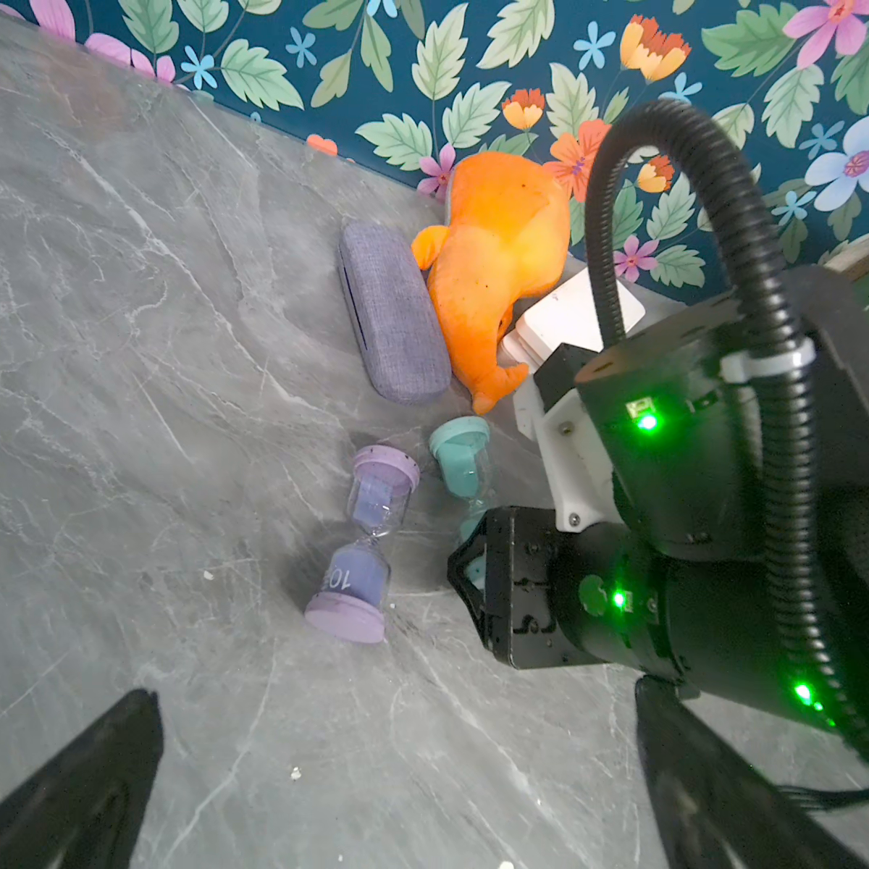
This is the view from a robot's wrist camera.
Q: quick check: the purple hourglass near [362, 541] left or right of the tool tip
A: left
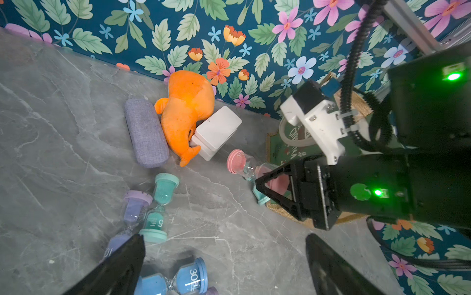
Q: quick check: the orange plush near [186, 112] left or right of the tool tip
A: left
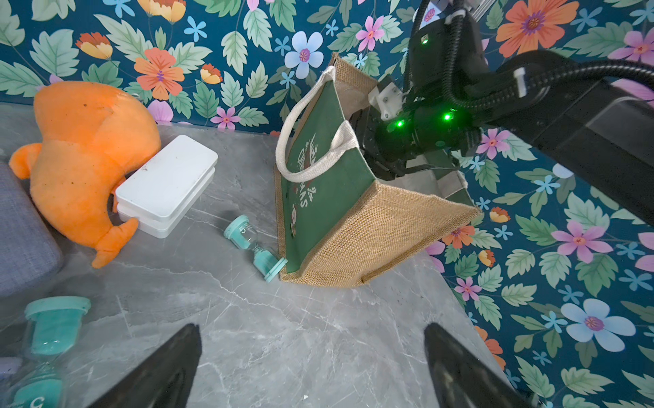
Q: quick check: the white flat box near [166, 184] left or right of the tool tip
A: left
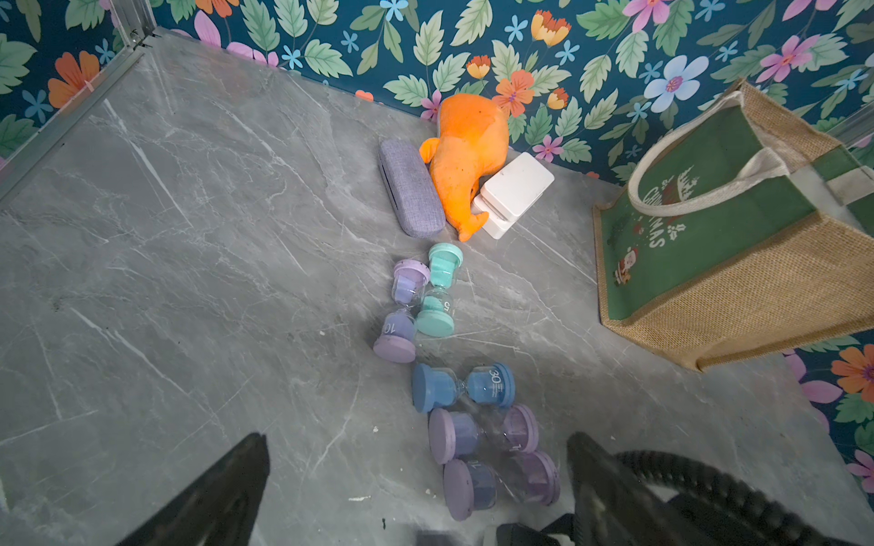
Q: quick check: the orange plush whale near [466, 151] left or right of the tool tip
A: right
